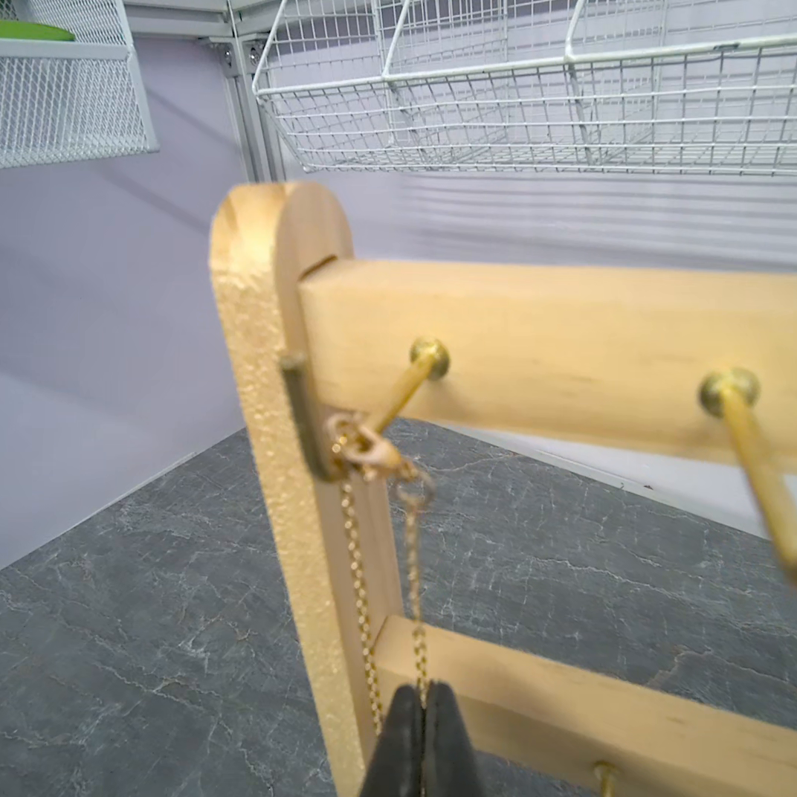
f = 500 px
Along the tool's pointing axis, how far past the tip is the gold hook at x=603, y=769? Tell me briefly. 5 mm ahead.
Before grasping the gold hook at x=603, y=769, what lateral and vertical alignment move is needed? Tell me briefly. Translate 41 mm right and 23 mm down.
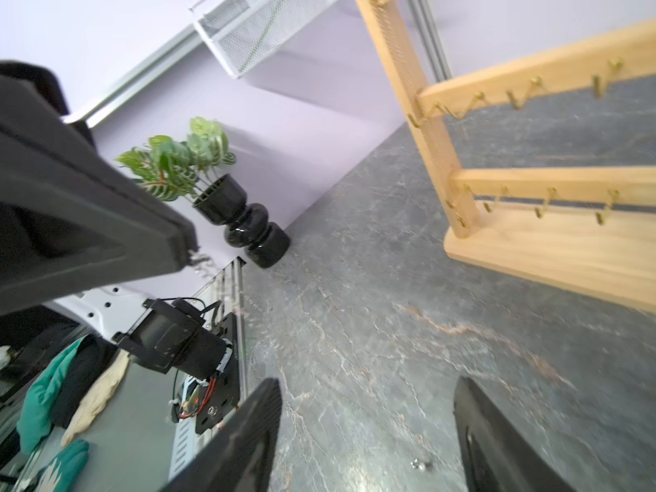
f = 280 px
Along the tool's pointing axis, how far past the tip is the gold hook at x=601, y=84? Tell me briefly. 109 mm ahead.
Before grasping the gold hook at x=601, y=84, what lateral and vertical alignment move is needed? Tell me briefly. Translate 129 mm right and 91 mm up.
